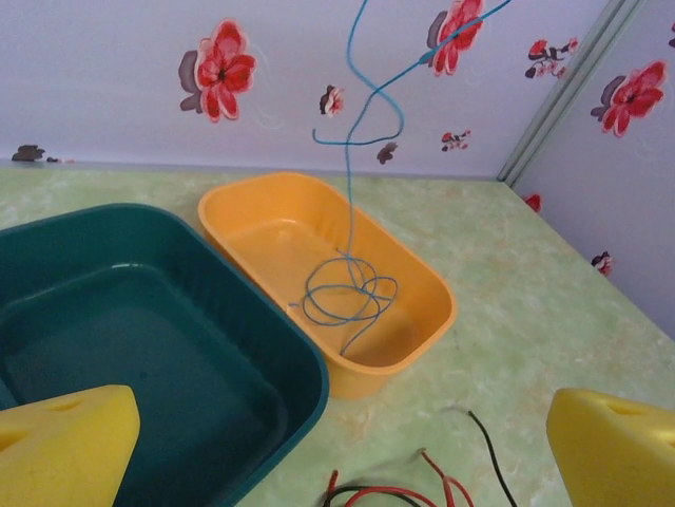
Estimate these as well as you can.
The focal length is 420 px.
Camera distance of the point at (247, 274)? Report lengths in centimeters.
33.3 centimetres
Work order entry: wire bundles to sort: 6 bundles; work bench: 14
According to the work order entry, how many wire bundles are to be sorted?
The work order lists 6 bundles to be sorted.
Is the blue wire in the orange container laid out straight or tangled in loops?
The blue wire is tangled in loose loops.
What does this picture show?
Two yellow gripper fingers are seen above a pale green marbled surface with a dark green tray, an orange container holding blue wire, and some red and black wires, in front of walls with a red flower pattern.
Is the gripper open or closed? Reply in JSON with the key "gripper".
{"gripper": "open"}
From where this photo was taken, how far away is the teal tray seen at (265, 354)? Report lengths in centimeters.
32.9 centimetres
